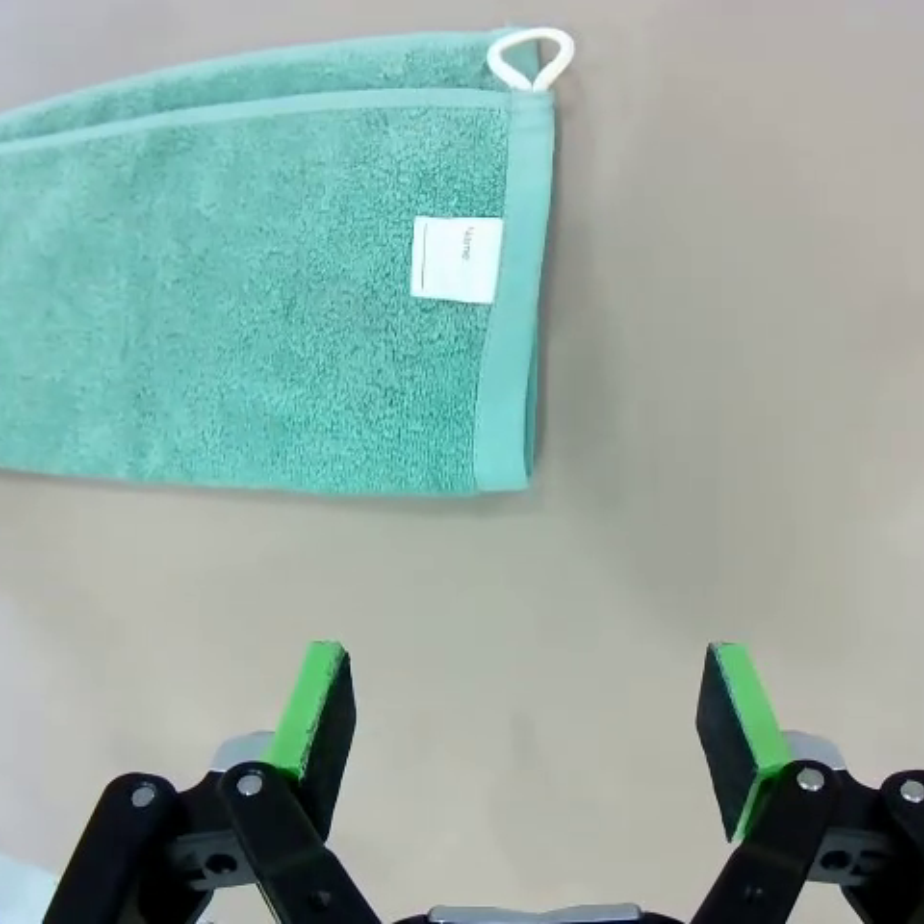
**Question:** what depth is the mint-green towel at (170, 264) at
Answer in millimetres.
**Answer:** ~261 millimetres

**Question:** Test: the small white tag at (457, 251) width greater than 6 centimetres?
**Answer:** no

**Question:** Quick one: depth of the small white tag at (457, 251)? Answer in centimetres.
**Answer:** ~25.3 centimetres

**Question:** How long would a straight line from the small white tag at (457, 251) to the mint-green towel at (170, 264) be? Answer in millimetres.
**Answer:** ~124 millimetres

